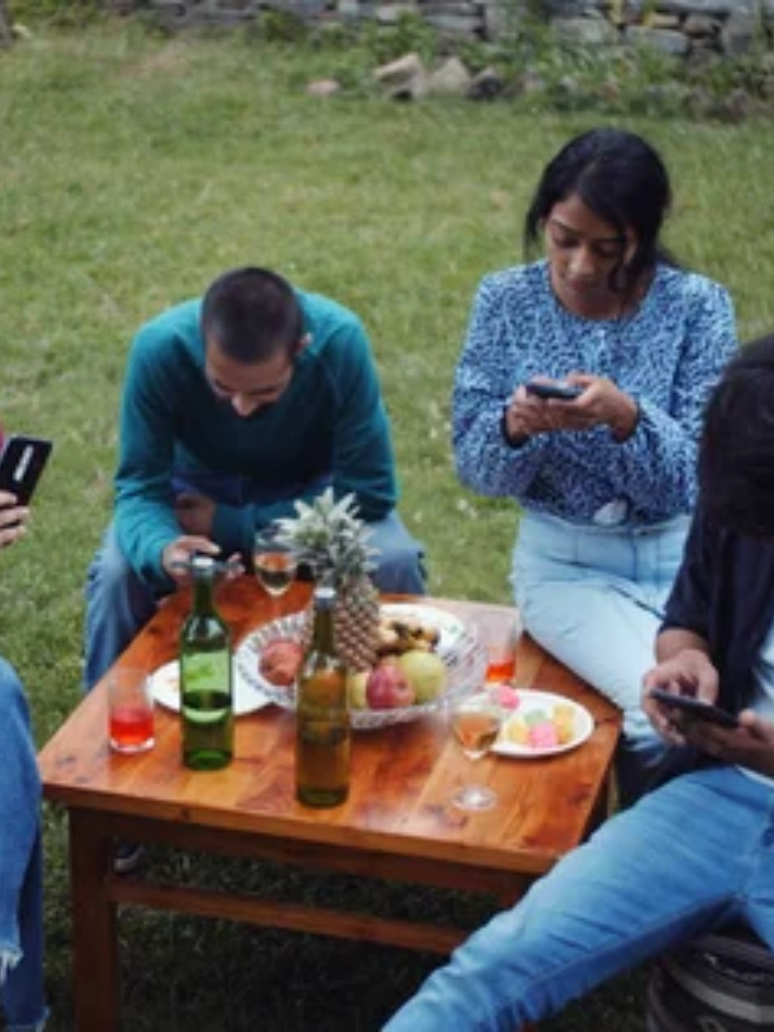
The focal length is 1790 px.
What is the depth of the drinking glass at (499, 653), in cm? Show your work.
Endpoints: (501, 610), (501, 686)
Physical size ≈ 17.3 cm
Size in the image = 686 − 610 = 76 px
Distance from the camera = focal length × physical size ÷ size in the image = 1790 × 17.3 ÷ 76 = 407.5 cm
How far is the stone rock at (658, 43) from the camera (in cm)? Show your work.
Endpoints: (626, 36), (690, 44)
Physical size ≈ 38.7 cm
Size in the image = √((690 − 626)² + (44 − 36)²) = 64 px
Distance from the camera = focal length × physical size ÷ size in the image = 1790 × 38.7 ÷ 64 = 1082.4 cm
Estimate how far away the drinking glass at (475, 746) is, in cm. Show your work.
Endpoints: (478, 691), (478, 811)
Physical size ≈ 23.8 cm
Size in the image = 811 − 691 = 120 px
Distance from the camera = focal length × physical size ÷ size in the image = 1790 × 23.8 ÷ 120 = 355.0 cm
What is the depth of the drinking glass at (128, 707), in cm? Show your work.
Endpoints: (128, 668), (130, 756)
Physical size ≈ 17.3 cm
Size in the image = √((130 − 128)² + (756 − 668)²) = 88 px
Distance from the camera = focal length × physical size ÷ size in the image = 1790 × 17.3 ÷ 88 = 351.9 cm
